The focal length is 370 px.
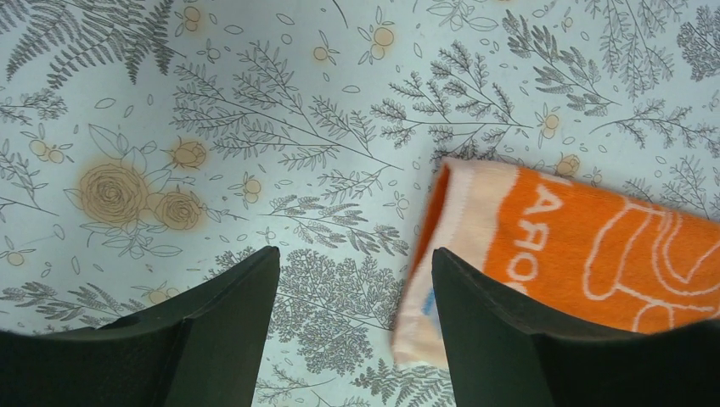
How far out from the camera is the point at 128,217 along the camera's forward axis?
0.791ft

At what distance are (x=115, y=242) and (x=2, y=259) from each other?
0.229ft

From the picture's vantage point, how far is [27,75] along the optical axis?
21.2 cm

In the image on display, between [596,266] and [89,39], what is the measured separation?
0.390 m

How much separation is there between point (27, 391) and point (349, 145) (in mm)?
220

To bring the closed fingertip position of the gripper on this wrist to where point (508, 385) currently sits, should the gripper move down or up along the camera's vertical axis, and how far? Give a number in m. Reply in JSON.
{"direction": "down", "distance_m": 0.017}

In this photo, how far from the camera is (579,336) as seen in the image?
6.3 centimetres

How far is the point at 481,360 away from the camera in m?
0.091

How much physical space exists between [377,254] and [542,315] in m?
0.197

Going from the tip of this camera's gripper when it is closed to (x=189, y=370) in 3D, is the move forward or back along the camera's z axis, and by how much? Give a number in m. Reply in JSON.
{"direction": "back", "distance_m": 0.076}

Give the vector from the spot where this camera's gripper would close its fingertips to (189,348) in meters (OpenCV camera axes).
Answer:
(-0.032, 0.009, -0.076)

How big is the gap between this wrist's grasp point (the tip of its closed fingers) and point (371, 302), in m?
0.147

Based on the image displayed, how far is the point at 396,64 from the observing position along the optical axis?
0.791ft

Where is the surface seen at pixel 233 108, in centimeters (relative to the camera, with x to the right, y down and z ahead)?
(-8.2, -6.3, 23.3)

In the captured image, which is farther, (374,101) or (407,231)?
(407,231)

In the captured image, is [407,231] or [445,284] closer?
[445,284]

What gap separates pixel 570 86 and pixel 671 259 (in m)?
0.176

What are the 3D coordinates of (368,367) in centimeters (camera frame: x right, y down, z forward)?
(0.5, 13.3, 30.1)

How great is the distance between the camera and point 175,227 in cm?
24.7

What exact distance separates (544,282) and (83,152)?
341mm

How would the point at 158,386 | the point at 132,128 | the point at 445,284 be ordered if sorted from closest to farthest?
the point at 158,386, the point at 445,284, the point at 132,128

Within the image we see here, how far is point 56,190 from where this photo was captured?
0.754 ft

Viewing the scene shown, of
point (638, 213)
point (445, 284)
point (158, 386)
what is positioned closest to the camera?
point (158, 386)

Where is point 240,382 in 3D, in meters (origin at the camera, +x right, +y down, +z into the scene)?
(-0.035, 0.051, 0.104)

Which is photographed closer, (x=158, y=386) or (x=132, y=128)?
(x=158, y=386)

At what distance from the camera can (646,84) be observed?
0.895 feet

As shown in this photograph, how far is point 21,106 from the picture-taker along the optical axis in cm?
21.6
